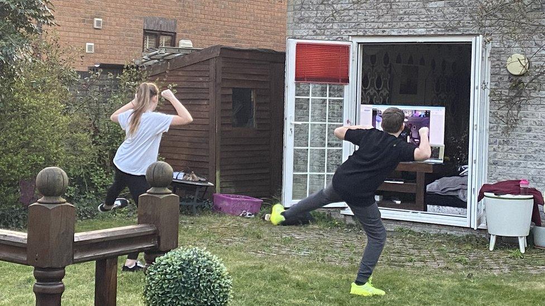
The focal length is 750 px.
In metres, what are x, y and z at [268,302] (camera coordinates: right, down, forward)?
(-0.03, 1.19, 5.94)

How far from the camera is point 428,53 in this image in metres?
13.2

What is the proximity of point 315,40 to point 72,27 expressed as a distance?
5.71m

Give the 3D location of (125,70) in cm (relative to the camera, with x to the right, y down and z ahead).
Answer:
(-224, -126, 1141)

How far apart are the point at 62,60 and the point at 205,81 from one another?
213 centimetres

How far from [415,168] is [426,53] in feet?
11.4

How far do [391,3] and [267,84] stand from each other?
111 inches

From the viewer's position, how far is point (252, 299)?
6.04m

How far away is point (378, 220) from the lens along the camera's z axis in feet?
20.1

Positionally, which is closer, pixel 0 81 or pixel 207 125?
pixel 0 81

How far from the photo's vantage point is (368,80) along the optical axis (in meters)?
12.4

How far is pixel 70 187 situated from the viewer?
405 inches

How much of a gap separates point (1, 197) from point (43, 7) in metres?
2.44

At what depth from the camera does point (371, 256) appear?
615cm

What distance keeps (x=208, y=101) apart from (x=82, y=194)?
7.84 ft

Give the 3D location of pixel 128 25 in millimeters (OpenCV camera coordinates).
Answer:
(-2814, -2491, 14672)

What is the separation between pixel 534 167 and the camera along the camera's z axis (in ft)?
30.1

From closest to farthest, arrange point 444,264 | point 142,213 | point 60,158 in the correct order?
point 142,213 < point 444,264 < point 60,158

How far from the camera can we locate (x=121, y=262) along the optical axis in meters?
7.18

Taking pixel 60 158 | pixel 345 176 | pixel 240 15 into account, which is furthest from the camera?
pixel 240 15

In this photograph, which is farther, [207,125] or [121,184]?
[207,125]

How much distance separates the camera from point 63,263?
3684mm
